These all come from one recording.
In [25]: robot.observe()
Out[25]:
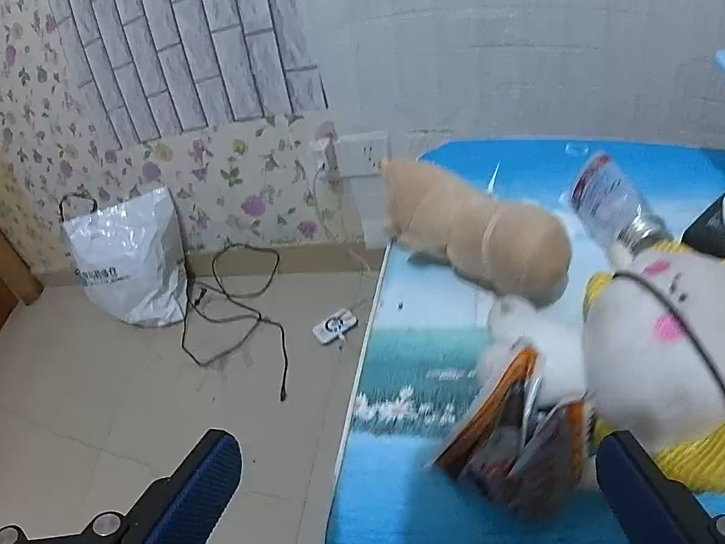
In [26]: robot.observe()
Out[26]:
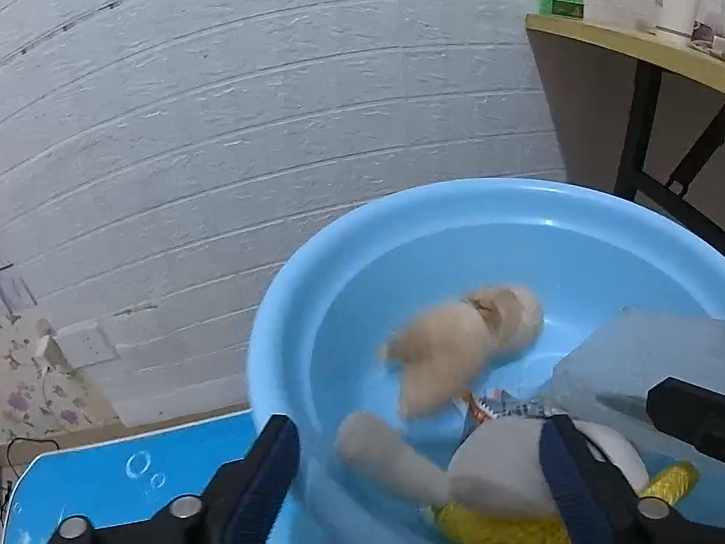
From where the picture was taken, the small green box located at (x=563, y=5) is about 44.9 cm away.
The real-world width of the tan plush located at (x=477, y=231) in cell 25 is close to 4.3 cm.
